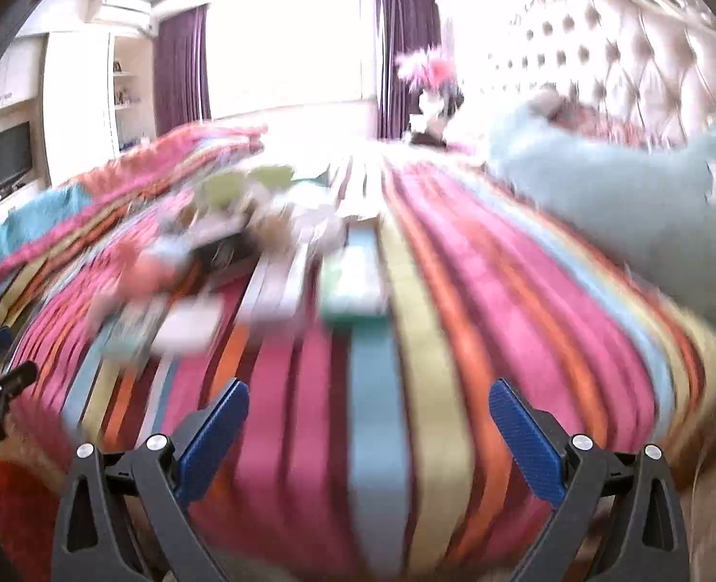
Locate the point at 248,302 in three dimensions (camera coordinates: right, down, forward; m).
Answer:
(-0.079, 0.008, 0.203)

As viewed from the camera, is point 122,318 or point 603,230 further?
point 603,230

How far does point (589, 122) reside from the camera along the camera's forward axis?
1.565 feet

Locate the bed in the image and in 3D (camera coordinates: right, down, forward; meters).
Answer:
(461, 367), at (0.065, 0.048, 0.175)

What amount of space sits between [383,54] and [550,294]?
2773mm

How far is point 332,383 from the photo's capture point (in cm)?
17.4

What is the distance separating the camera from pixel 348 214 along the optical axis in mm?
378

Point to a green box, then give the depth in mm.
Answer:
(355,285), 255 mm

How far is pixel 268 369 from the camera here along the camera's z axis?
18.2 cm

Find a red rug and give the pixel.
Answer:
(14, 506)

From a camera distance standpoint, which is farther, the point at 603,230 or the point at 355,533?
the point at 603,230

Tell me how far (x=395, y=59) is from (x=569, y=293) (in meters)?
2.75

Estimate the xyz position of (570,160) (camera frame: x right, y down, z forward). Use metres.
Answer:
(0.384, -0.243, 0.399)

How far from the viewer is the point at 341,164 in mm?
682

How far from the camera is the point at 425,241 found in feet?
1.05

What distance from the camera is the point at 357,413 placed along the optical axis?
15.9cm

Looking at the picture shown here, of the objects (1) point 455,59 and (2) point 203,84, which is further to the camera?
(2) point 203,84

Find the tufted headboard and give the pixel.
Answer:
(629,78)

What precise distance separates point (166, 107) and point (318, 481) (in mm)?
3448

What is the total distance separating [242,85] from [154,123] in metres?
1.04

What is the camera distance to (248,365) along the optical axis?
0.606 ft
